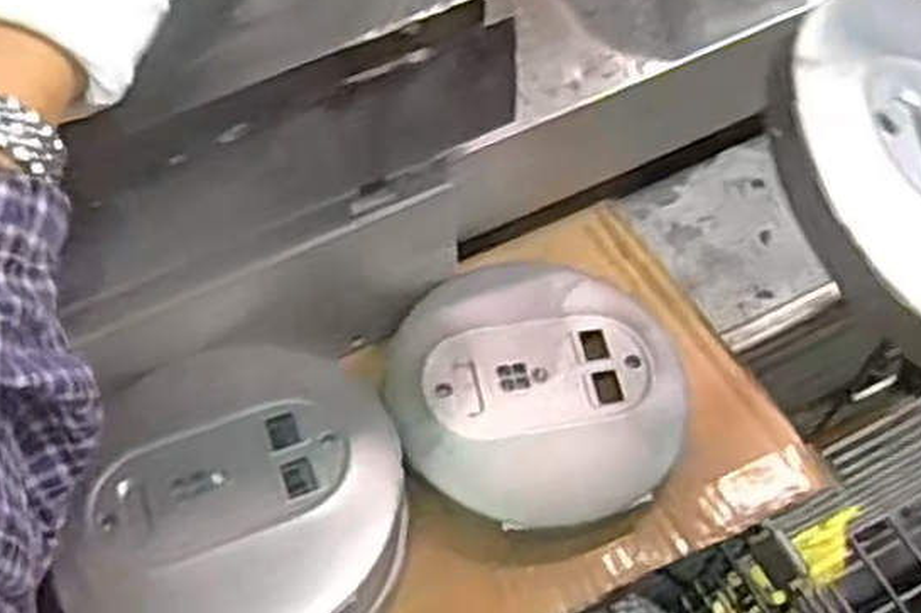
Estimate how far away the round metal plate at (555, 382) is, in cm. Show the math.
Edges: (383, 397), (689, 397)
Actual size ≈ 14.0 cm
Size in the image = 689 - 383 = 306 px
Focal length ≈ 1010 px
Distance = focal length * actual size / size in the image = 1010 * 14.0 / 306 = 46.2 cm
